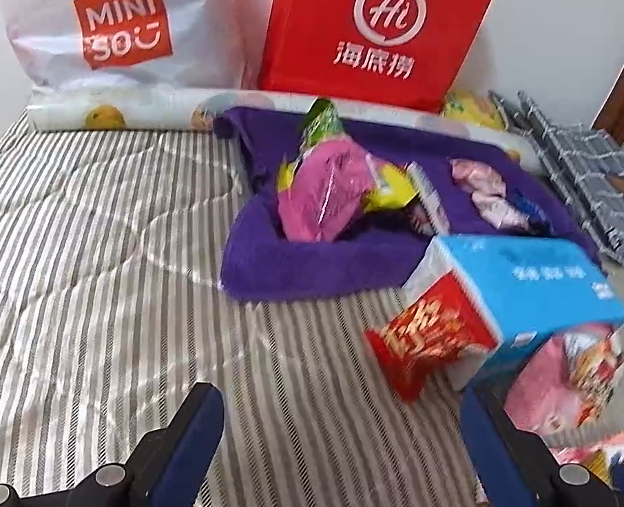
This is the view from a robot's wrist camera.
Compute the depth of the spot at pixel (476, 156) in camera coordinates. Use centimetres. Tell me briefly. 47.9 centimetres from the camera.
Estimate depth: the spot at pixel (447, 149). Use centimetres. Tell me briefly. Depth: 46.9 centimetres.
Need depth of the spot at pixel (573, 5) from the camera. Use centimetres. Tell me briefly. 52.0 centimetres.
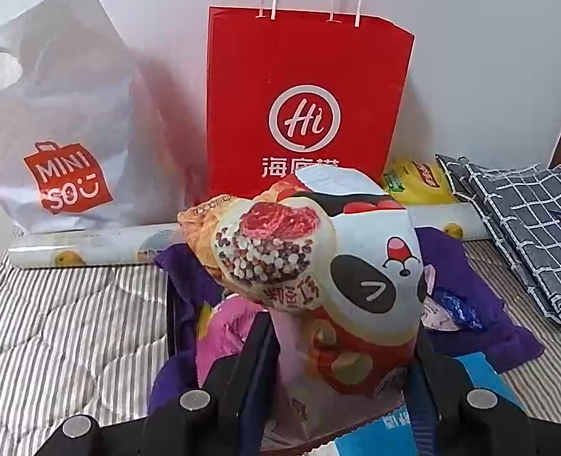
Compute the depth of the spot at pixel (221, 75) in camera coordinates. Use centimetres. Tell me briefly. 41.1 centimetres from the camera.
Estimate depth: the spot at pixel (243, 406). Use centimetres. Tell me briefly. Depth: 7.9 centimetres.
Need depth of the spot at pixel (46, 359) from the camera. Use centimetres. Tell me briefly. 33.4 centimetres.
